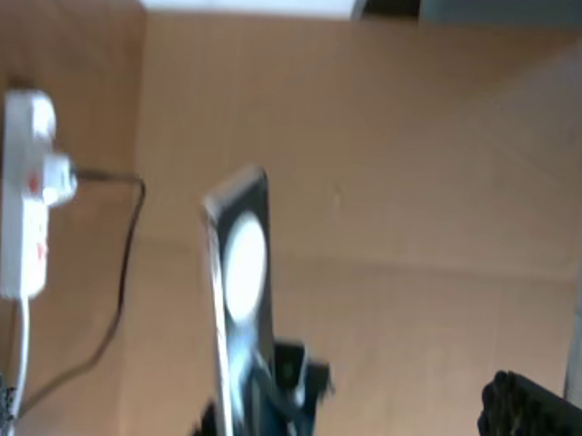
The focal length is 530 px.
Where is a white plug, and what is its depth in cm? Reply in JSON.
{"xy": [38, 168], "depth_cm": 50.2}
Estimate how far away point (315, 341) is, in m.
0.920
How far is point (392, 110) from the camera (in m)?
0.882
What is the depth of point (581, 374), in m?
2.673
